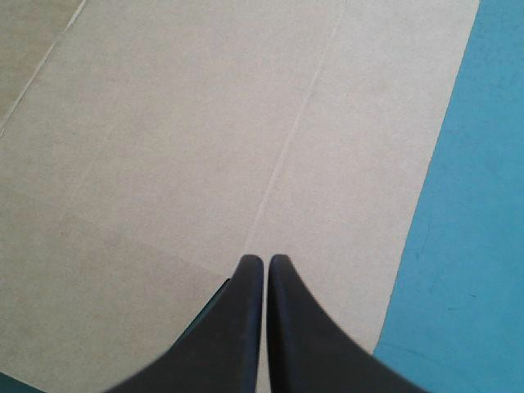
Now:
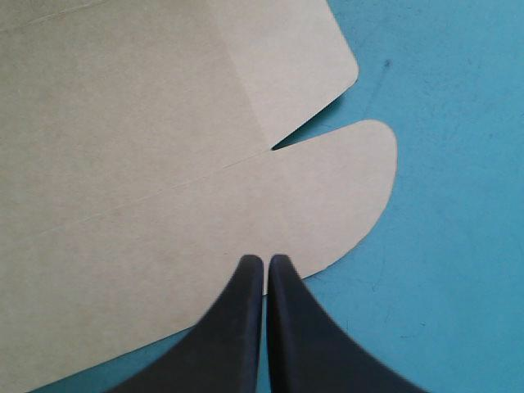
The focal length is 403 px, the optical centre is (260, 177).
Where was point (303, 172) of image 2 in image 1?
[338, 128]
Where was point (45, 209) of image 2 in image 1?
[58, 168]
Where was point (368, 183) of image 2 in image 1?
[412, 140]
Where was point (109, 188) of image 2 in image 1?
[125, 146]
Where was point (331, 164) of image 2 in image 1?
[370, 119]
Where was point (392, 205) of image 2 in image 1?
[440, 164]
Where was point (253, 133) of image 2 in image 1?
[282, 85]
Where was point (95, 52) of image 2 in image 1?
out of view
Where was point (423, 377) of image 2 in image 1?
[473, 353]
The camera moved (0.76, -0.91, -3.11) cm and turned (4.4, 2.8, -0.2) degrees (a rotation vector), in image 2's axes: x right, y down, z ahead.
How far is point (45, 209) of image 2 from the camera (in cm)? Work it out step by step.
Same point in image 1: (58, 168)
Lens distortion: small
With the camera's turn undone = (58, 168) rotated by (-4.4, -2.8, 0.2) degrees = (32, 198)
Parallax in x = 32 − 45 = -13 px
Pixels from centre = 32 − 260 = -228 px
Depth = (focal length × move right − pixels from centre × move ahead) / parallax = (403 × 0.76 − (-228) × (-3.11)) / (-13) = (306.28 − 709.08) / (-13) = -402.8 / (-13) = 31.0 cm
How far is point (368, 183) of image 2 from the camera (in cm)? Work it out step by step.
Same point in image 1: (412, 140)
Lens distortion: small
With the camera's turn undone = (412, 140) rotated by (-4.4, -2.8, 0.2) degrees = (389, 172)
Parallax in x = 389 − 368 = 21 px
Pixels from centre = 389 − 260 = 129 px
Depth = (focal length × move right − pixels from centre × move ahead) / parallax = (403 × 0.76 − 129 × (-3.11)) / 21 = (306.28 − (-401.19)) / 21 = 707.47 / 21 = 33.7 cm
